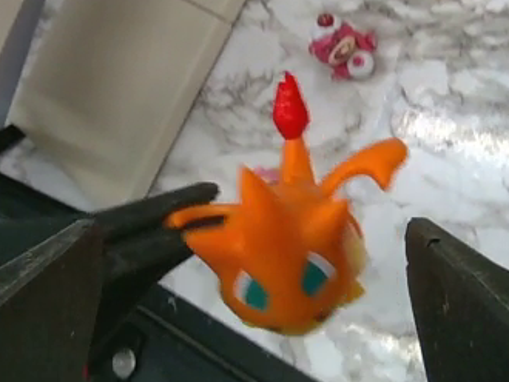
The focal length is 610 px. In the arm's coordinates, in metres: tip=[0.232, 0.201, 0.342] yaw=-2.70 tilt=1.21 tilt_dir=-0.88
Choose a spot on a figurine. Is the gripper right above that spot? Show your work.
Figurine: pixel (346, 48)
Spot straight below the gripper: (252, 232)
Offset right in the image ≈ -0.107 m, after correcting for the viewing angle (in raw pixels, the point is right of the landing spot)
Offset up in the image ≈ 0.183 m
Image right, in the arm's axes = (cos(yaw), sin(yaw)) = (cos(-2.70), sin(-2.70)) = (-0.904, -0.427)
Image up, in the arm's axes = (-sin(yaw), cos(yaw)) = (0.427, -0.904)
Move = offset right × image right + offset up × image up = -0.107 × (-0.904, -0.427) + 0.183 × (0.427, -0.904) = (0.175, -0.120) m
Target = tip + move = (0.232, 0.201) + (0.175, -0.120) = (0.407, 0.081) m
Length of the move = √(0.175² + (-0.120)²) = 0.212 m
Lined up (within 0.02 m)? 0.212 ≥ 0.02, so no
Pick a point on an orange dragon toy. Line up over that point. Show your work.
Orange dragon toy: pixel (284, 256)
Spot straight below the gripper: (252, 232)
Offset right in the image ≈ 0.010 m
Offset up in the image ≈ -0.007 m
Image right, in the arm's axes = (cos(yaw), sin(yaw)) = (cos(-2.70), sin(-2.70)) = (-0.904, -0.427)
Image up, in the arm's axes = (-sin(yaw), cos(yaw)) = (0.427, -0.904)
Move = offset right × image right + offset up × image up = 0.010 × (-0.904, -0.427) + (-0.007) × (0.427, -0.904) = (-0.012, 0.002) m
Target = tip + move = (0.232, 0.201) + (-0.012, 0.002) = (0.220, 0.203) m
Length of the move = √((-0.012)² + 0.002²) = 0.012 m
Already lined up (within 0.02 m)? 0.012 < 0.02, so yes
